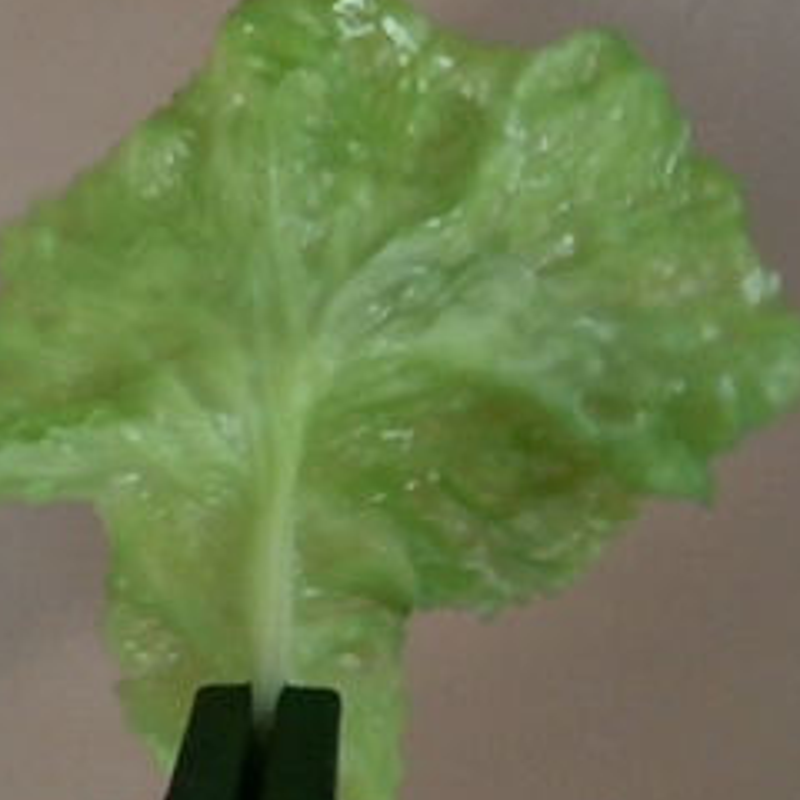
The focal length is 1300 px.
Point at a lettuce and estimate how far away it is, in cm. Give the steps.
Location: (411, 298)
Edges: (108, 605), (651, 74)
Apparent size = √((651 − 108)² + (605 − 74)²) = 759 px
Actual size ≈ 12.8 cm
Distance from the camera = focal length × actual size / apparent size = 1300 × 12.8 / 759 = 21.9 cm
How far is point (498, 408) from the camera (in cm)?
21.3
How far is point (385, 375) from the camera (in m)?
0.210
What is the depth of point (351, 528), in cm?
21.7
